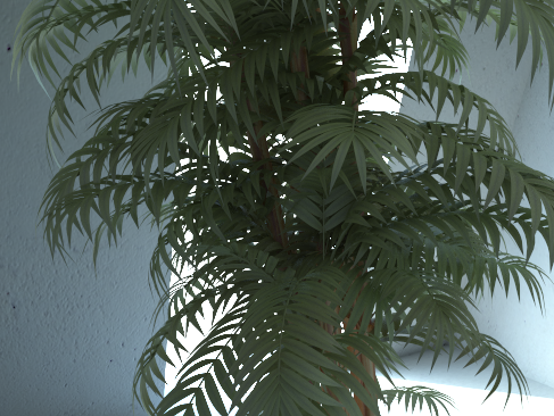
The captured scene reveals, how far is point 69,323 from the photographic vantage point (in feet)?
9.99

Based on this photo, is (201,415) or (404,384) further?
(404,384)

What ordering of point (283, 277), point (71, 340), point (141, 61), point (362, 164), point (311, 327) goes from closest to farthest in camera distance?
point (362, 164)
point (311, 327)
point (283, 277)
point (141, 61)
point (71, 340)

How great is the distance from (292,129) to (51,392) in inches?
86.5

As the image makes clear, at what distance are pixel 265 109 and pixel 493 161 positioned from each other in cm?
47

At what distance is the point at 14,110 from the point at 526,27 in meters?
1.60

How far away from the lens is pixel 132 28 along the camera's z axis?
1207 millimetres

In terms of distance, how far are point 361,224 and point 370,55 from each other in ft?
0.82

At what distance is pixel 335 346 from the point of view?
1.33 meters

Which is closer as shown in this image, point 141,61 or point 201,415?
point 201,415

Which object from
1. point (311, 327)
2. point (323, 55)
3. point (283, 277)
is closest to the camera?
point (311, 327)

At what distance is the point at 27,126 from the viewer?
2529 millimetres

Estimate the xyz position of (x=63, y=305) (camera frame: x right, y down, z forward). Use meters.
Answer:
(-0.60, 0.27, 2.98)

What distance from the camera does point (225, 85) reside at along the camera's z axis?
1.41 meters

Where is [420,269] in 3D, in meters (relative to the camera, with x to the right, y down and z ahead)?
(0.22, 0.09, 1.52)

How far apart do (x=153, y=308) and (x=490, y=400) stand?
1092 mm

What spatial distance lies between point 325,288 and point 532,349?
2124mm

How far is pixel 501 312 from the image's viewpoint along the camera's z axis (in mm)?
3438

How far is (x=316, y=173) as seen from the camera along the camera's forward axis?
1.43m

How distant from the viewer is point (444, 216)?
4.56 feet

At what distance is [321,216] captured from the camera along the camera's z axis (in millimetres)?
1514

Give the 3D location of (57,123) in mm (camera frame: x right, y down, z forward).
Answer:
(-344, -135, 1636)

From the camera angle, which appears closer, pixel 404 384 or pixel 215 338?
pixel 215 338
